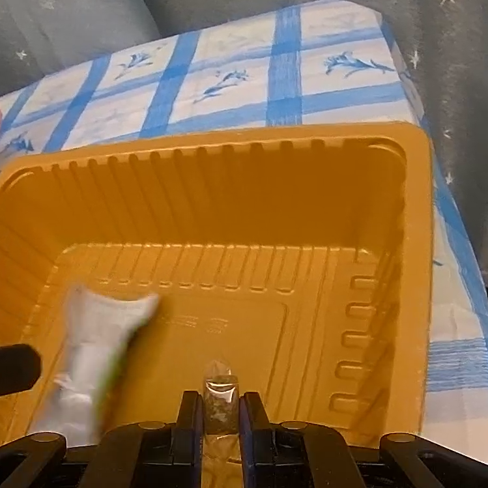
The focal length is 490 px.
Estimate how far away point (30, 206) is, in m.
0.318
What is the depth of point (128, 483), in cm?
7.3
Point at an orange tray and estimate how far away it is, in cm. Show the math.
Location: (284, 246)
Edges: (165, 138), (179, 402)
Span in the image = sqrt((179 - 165)^2 + (402 - 138)^2) = 264 px
Physical span: about 14.2 cm
Distance from the camera = focal length * physical span / span in the image = 490 * 14.2 / 264 = 26.4 cm
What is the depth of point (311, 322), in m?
0.245
